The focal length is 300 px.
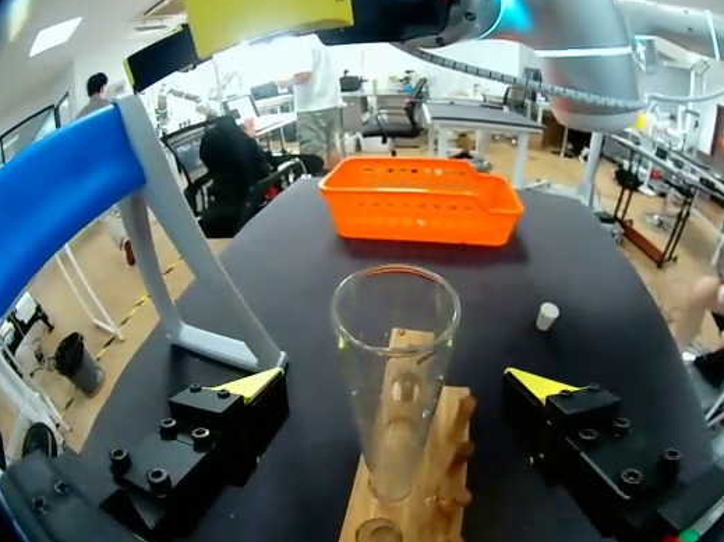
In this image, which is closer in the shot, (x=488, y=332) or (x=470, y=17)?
(x=470, y=17)

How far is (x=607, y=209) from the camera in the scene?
6.869ft

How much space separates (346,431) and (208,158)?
1.18 m

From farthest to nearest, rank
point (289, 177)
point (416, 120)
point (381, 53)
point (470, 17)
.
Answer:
point (381, 53) → point (416, 120) → point (289, 177) → point (470, 17)

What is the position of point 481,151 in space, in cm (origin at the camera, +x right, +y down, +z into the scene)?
(121.9, -124.7, 270.6)

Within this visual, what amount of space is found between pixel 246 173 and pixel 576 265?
112.5 centimetres

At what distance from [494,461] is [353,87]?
10.153 feet

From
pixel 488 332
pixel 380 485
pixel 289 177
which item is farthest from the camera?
pixel 289 177

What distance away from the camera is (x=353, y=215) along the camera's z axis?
424mm

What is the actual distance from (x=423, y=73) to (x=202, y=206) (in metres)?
4.34

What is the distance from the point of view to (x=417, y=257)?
409mm

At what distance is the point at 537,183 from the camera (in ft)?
7.15

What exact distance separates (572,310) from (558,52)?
0.29 m

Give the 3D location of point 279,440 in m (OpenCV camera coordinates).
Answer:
(-0.075, 0.147, 0.221)

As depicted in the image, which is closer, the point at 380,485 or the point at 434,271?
the point at 380,485

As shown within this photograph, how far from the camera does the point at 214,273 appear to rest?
0.694 feet

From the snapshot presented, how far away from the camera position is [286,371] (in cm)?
28.2

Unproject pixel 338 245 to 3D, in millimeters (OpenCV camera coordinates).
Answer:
(-36, -38, 450)

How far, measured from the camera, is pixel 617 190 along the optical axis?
2.46m

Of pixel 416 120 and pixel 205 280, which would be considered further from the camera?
pixel 416 120

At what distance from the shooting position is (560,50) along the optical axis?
15.7cm

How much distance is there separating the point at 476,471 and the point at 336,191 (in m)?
0.37

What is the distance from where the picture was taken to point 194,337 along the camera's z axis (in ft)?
0.98
